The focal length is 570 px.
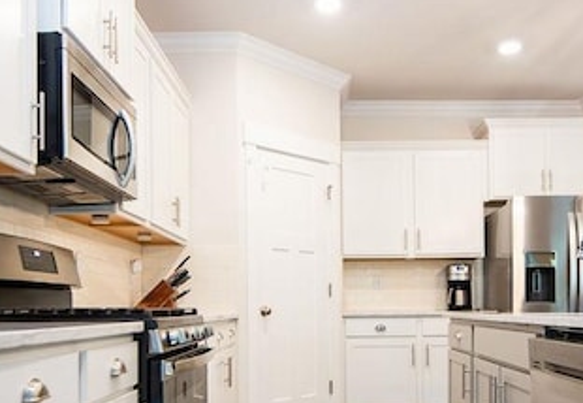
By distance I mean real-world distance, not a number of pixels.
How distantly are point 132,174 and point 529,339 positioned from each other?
1662mm

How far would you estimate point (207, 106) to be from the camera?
3.97m

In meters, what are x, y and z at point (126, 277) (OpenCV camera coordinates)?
(-0.97, 0.47, 3.50)

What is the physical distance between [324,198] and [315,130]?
0.51 metres

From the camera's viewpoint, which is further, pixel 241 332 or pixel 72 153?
pixel 241 332

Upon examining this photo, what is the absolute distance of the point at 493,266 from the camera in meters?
4.54

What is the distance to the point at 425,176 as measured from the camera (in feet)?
15.3

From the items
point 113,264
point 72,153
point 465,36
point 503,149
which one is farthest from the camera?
point 503,149

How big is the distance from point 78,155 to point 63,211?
623mm

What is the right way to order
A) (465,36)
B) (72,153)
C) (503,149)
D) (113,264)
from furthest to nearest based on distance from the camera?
(503,149) → (465,36) → (113,264) → (72,153)

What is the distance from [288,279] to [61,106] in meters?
2.35

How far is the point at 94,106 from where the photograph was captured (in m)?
2.15

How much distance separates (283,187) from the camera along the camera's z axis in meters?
4.08

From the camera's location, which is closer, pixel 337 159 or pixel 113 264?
pixel 113 264

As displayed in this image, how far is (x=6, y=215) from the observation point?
2179mm

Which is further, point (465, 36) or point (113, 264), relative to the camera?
point (465, 36)

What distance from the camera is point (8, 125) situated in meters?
1.68

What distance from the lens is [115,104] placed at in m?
2.36

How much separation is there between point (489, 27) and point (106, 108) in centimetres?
262

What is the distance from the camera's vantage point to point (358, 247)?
461cm

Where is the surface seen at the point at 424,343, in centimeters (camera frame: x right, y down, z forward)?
(105, 111, 428)

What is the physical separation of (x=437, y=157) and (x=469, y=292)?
1164 millimetres

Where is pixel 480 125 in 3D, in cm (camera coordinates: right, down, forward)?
(163, -64, 489)
